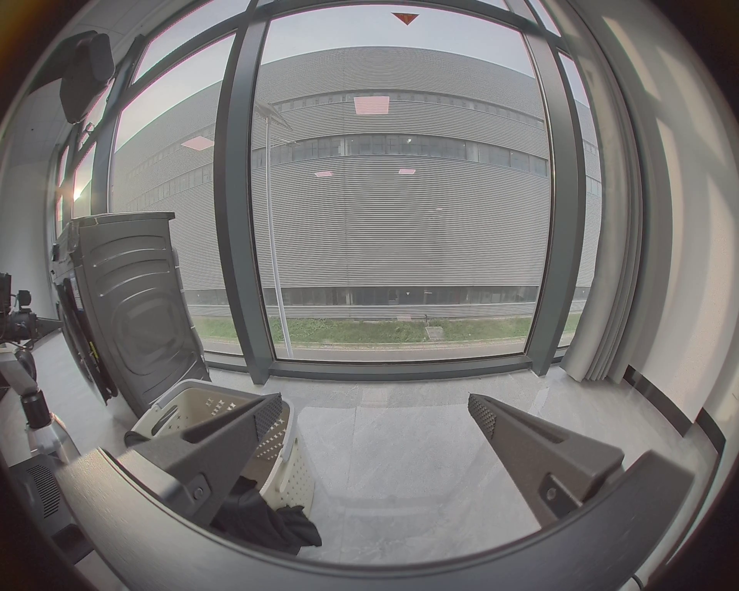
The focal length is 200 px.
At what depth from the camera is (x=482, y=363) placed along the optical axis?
94.4 centimetres

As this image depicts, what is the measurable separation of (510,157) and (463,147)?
240 millimetres

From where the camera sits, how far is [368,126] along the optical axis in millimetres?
655

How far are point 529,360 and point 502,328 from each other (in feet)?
0.893

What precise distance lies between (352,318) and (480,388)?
0.707m

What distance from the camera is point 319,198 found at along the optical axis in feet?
2.491

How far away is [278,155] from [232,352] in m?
1.066

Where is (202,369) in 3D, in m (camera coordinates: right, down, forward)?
(-0.717, 0.319, 0.673)

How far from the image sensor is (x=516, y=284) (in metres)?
0.859

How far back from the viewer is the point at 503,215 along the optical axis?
0.760m

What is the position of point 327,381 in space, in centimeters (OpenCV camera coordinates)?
(-21.1, 42.4, 93.8)

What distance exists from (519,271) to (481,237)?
0.280m

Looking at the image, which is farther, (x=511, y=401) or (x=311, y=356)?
(x=311, y=356)

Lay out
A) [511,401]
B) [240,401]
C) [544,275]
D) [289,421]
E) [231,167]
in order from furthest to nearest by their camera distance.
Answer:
[544,275] > [511,401] > [231,167] > [240,401] > [289,421]

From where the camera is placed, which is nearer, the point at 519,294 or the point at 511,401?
the point at 511,401

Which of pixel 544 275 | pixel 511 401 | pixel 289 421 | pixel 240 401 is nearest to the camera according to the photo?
pixel 289 421

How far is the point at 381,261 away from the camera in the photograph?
0.840 m

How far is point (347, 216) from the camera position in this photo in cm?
78.2

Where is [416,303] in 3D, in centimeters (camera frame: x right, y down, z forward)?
(21.1, 3.5, 89.8)

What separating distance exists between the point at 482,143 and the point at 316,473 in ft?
4.584

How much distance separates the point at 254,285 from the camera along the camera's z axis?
2.781 feet

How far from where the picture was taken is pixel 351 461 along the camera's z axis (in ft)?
1.788

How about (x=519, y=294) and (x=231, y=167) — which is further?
(x=519, y=294)
